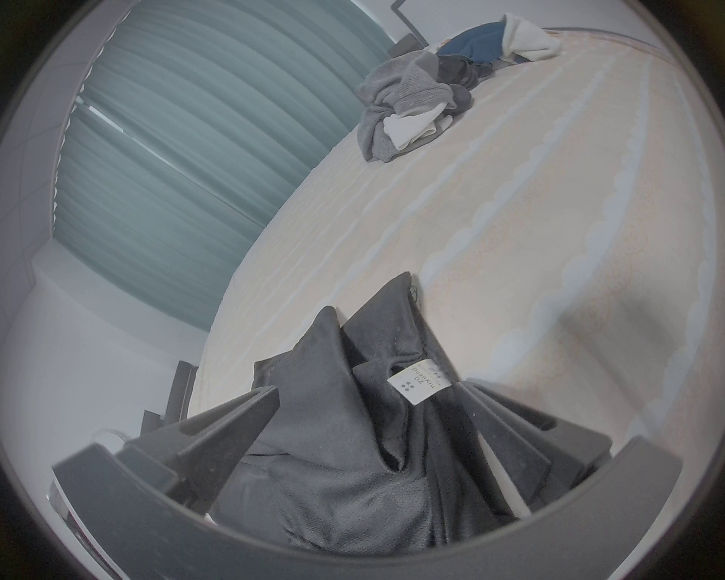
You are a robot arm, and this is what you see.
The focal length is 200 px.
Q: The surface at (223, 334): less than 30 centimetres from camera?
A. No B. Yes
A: A
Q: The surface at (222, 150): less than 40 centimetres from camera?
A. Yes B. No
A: B
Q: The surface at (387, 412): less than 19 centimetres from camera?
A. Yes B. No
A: A
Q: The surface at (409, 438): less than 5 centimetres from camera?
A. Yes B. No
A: B
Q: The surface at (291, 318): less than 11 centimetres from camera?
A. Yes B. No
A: B
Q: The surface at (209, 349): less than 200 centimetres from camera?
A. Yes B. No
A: A
